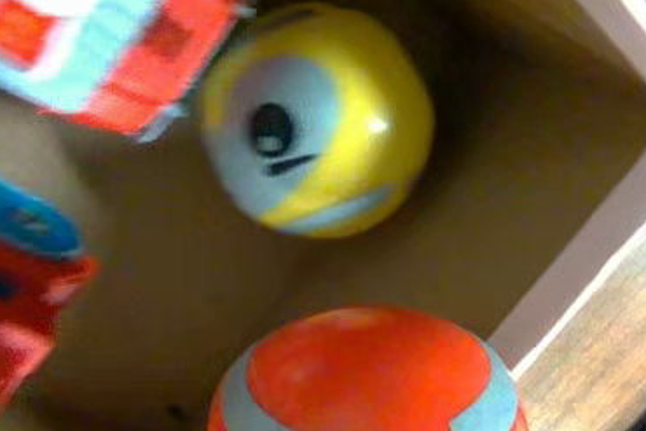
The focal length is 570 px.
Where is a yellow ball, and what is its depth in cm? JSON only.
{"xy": [316, 102], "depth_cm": 12.5}
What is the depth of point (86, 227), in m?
0.172
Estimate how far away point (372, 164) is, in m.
0.134
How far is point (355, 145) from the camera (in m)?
0.129
